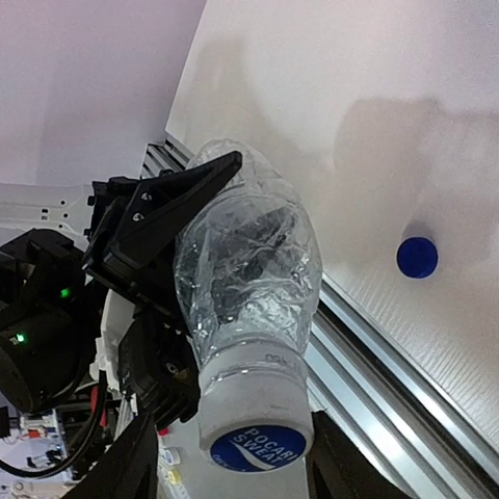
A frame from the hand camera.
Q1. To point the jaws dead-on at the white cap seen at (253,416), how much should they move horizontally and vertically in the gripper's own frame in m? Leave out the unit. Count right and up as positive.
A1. (0.005, 0.022)

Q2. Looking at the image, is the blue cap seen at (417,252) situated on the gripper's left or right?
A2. right

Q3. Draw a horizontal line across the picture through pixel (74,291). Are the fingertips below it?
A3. yes

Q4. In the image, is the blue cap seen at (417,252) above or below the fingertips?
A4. above

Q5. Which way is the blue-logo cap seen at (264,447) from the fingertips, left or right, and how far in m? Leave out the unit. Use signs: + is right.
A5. 0.008

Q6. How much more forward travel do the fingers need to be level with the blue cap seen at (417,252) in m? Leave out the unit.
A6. 0.145

